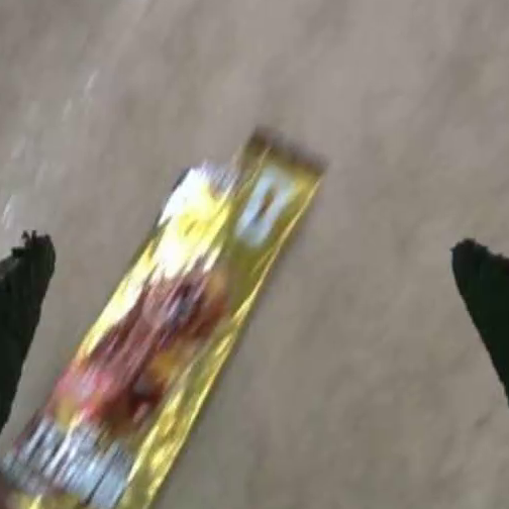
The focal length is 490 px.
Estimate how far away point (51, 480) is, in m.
0.25
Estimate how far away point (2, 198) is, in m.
0.30
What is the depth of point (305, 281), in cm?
28.3
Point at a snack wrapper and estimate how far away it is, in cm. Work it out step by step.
Position in the image: (79, 480)
Endpoints: (98, 318), (212, 384)
Size in pixels = √((212 - 98)² + (384 - 318)²) = 132 px
True size ≈ 7.1 cm
Distance from the camera = focal length · true size / size in pixels = 490 · 7.1 / 132 = 26.4 cm
